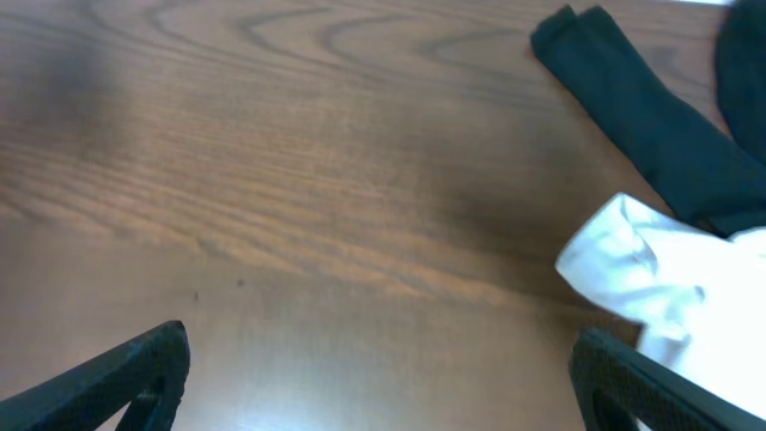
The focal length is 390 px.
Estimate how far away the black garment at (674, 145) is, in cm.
32.7
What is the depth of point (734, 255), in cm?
27.1
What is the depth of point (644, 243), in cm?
29.3
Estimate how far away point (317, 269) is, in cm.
32.4
